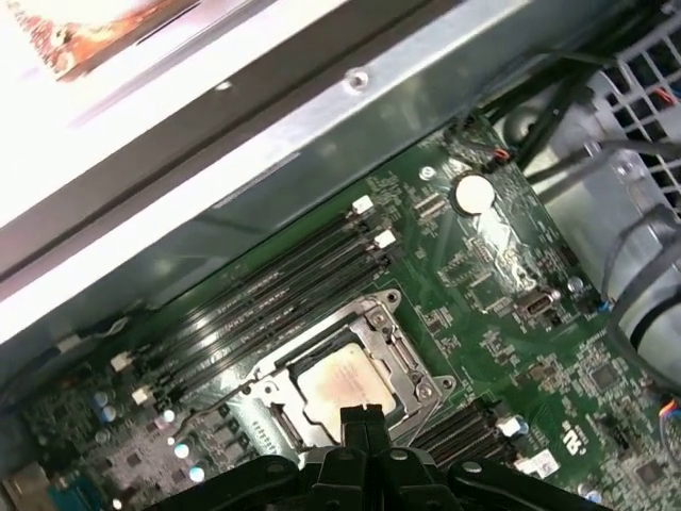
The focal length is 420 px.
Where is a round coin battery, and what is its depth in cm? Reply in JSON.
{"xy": [474, 194], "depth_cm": 22.3}
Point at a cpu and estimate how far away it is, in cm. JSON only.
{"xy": [344, 384], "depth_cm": 22.1}
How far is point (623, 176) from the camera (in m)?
0.24
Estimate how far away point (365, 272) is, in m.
0.23
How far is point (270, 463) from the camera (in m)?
0.10
